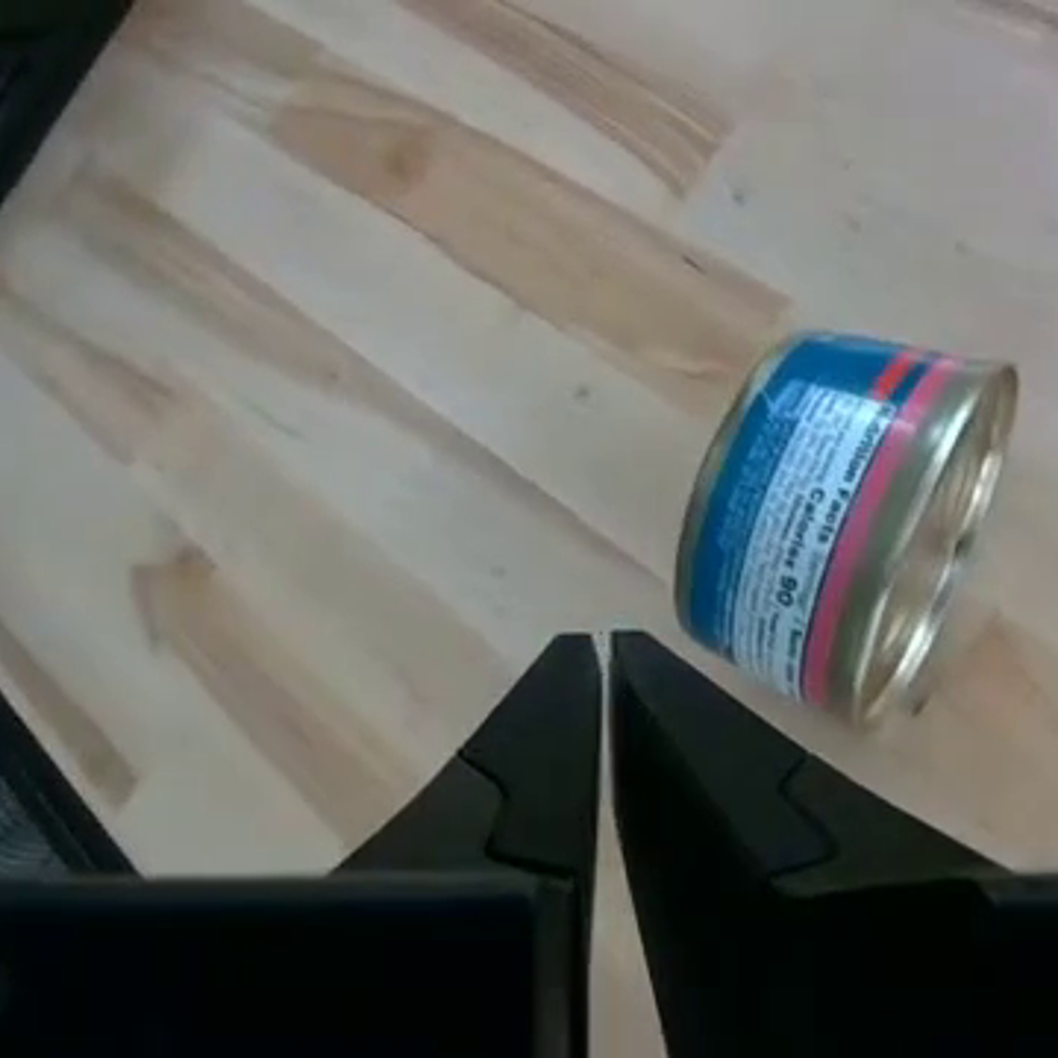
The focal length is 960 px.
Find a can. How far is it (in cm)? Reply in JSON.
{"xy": [847, 524], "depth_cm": 17.6}
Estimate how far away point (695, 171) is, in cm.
29.6
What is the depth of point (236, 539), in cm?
33.6
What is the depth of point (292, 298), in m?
0.349
